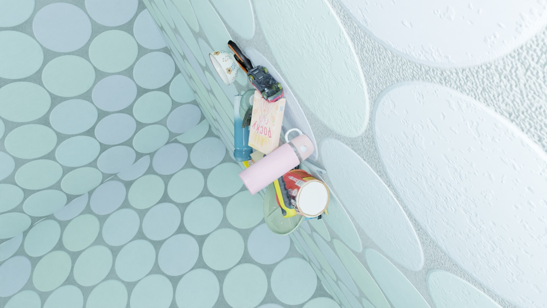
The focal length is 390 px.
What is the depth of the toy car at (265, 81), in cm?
96.1
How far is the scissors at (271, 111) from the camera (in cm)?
107.0
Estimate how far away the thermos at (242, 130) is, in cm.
129.8
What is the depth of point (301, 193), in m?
1.081
